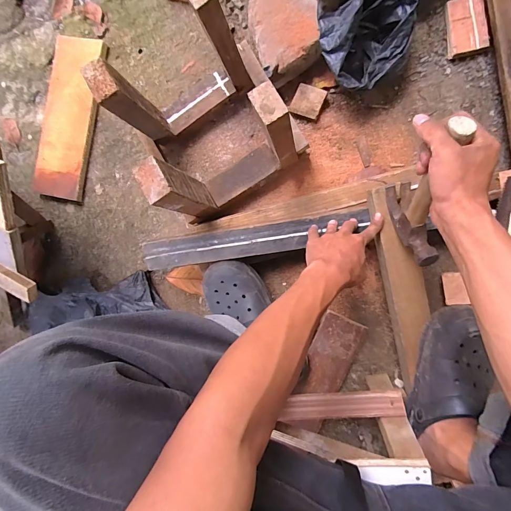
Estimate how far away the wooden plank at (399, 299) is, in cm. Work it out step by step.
Edge pixels: (374, 188), (412, 387)
Actual size ≈ 33.8 cm
Size in the image = √((412 - 374)² + (387 - 188)²) = 203 px
Focal length ≈ 330 px
Depth = focal length × actual size / size in the image = 330 × 33.8 / 203 = 54.9 cm
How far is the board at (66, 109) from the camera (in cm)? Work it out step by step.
Edge pixels: (82, 37), (55, 198)
Actual size ≈ 36.5 cm
Size in the image = √((82 - 55)² + (198 - 37)²) = 163 px
Depth = focal length × actual size / size in the image = 330 × 36.5 / 163 = 73.9 cm
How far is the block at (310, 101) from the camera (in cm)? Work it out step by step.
Edge pixels: (313, 86), (301, 116)
Actual size ≈ 6.5 cm
Size in the image = √((313 - 301)² + (116 - 86)²) = 32 px
Depth = focal length × actual size / size in the image = 330 × 6.5 / 32 = 67.0 cm
